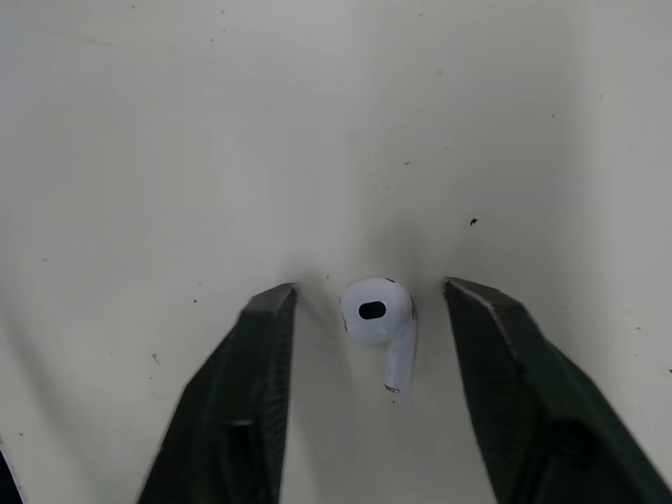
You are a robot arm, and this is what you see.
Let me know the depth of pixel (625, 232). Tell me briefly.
The distance between the lens and pixel (625, 232) is 9.9 cm.
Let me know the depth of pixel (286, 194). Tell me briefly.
The distance between the lens and pixel (286, 194) is 10.0 cm.
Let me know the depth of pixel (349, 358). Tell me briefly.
The distance between the lens and pixel (349, 358) is 10.9 cm.
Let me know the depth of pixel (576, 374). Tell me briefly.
The distance between the lens and pixel (576, 374) is 6.6 cm.
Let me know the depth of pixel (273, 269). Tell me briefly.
The distance between the lens and pixel (273, 269) is 10.5 cm.
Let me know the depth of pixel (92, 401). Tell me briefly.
The distance between the lens and pixel (92, 401) is 12.2 cm.
